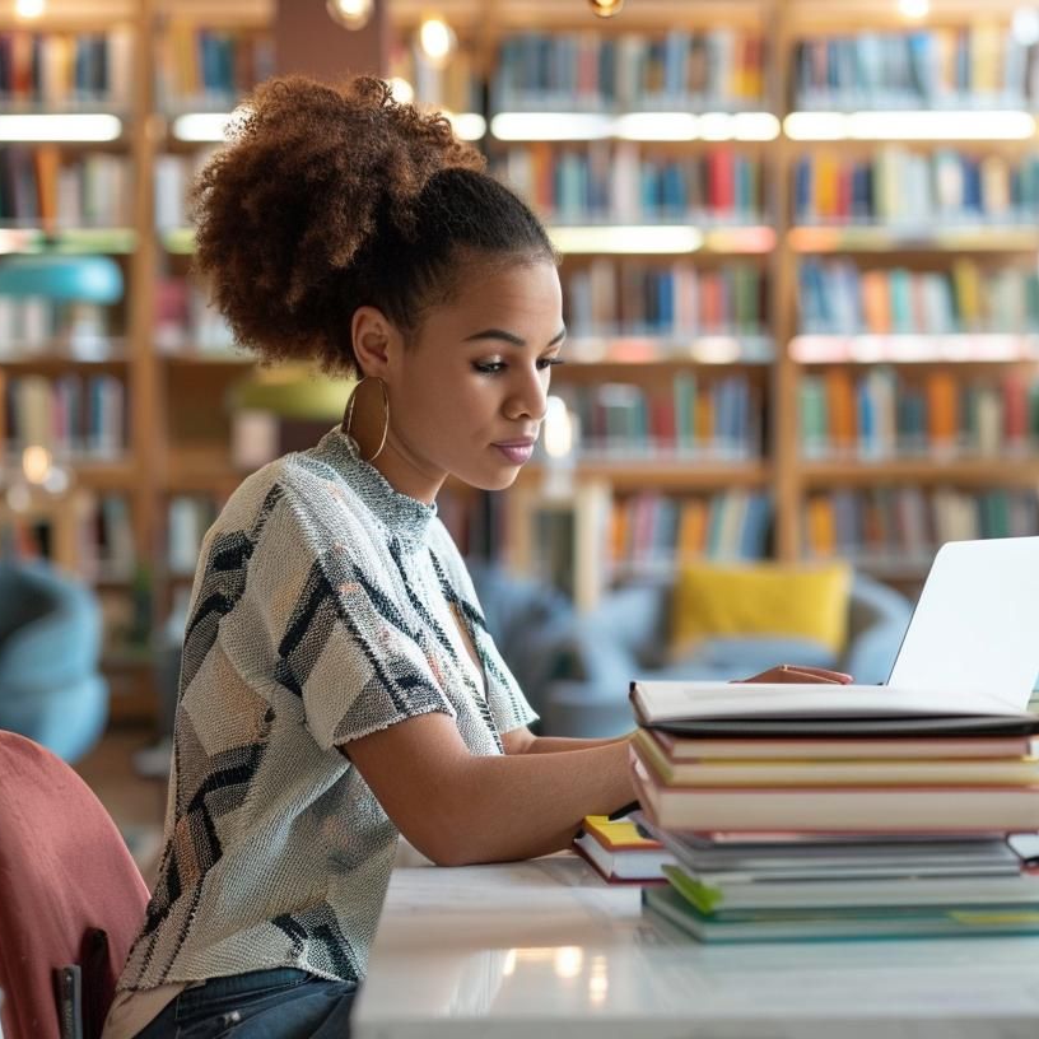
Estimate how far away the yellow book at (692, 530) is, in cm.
716.8
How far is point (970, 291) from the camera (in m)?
7.105
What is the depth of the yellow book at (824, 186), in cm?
706.6
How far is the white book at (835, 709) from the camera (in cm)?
105.4
